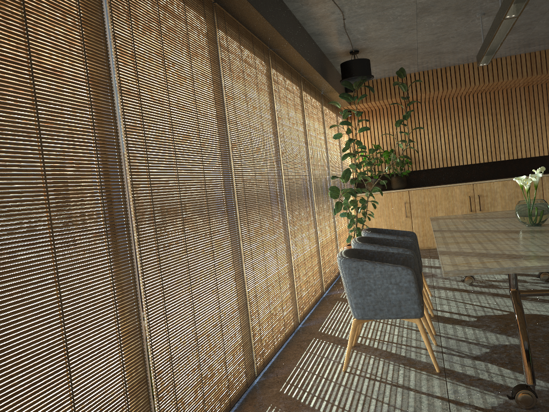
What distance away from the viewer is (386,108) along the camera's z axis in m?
10.6

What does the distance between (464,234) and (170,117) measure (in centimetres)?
293

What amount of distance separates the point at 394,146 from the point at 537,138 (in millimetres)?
2857

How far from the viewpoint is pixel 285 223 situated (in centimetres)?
511

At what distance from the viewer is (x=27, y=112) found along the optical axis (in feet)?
6.04

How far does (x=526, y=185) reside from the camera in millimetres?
4434

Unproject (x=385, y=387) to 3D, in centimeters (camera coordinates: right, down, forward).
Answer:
(82, 133, 350)

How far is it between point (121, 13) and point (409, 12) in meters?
4.27

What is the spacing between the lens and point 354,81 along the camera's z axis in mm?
7182

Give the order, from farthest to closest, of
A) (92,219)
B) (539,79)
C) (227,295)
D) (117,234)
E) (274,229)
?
1. (539,79)
2. (274,229)
3. (227,295)
4. (117,234)
5. (92,219)

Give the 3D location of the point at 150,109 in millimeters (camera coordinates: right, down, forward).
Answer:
(-706, -548, 2706)

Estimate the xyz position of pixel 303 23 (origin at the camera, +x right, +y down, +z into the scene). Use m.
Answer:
(0.35, -2.20, 5.72)

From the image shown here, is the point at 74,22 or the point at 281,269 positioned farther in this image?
the point at 281,269

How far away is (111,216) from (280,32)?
3137 mm

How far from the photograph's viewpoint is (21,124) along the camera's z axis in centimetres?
181

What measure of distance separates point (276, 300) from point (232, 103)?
188 centimetres

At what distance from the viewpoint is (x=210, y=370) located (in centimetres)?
311

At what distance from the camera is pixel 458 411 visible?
303 centimetres

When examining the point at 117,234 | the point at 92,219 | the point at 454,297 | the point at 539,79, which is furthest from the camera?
the point at 539,79

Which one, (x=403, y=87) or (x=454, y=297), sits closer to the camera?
(x=454, y=297)

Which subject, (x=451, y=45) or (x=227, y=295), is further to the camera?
(x=451, y=45)

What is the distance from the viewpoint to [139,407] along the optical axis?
2335mm

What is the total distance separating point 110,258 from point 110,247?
56mm
